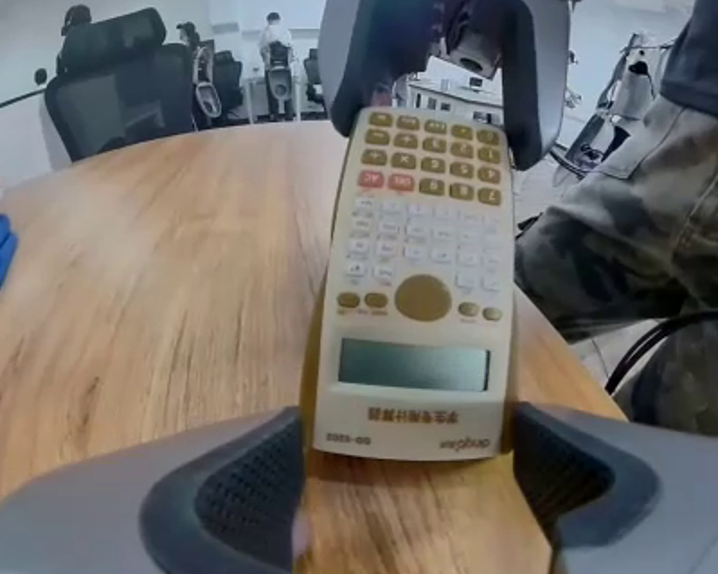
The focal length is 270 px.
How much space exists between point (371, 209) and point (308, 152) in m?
0.344

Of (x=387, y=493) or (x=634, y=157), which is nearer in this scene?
(x=387, y=493)

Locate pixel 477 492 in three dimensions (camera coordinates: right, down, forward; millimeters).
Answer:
(44, 83, 87)

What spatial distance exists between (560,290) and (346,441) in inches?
9.70

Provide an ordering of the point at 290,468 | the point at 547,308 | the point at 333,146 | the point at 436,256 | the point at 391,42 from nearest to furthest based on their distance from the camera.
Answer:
the point at 290,468 → the point at 436,256 → the point at 391,42 → the point at 547,308 → the point at 333,146

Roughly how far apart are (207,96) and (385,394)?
4817 millimetres

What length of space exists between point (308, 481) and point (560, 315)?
0.270 metres

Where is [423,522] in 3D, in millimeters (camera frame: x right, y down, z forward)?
(21, 89, 81)

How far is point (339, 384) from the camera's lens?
0.100 m

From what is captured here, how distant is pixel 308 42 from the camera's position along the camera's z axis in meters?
3.140

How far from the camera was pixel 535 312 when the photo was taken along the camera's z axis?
6.20 inches

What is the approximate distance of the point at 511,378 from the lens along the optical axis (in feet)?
0.311

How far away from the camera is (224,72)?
3.199m

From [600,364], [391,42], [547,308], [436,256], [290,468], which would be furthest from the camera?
[600,364]

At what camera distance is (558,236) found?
0.699 feet

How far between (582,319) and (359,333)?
0.257m

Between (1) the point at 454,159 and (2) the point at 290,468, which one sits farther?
(1) the point at 454,159

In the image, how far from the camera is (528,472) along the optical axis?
6.7cm

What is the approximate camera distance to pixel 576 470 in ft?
0.146

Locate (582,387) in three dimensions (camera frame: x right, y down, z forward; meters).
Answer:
(0.121, 0.059, 0.115)

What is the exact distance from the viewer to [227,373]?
0.130m

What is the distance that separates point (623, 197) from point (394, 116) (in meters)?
0.201

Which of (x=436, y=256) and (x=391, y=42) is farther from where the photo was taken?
(x=391, y=42)
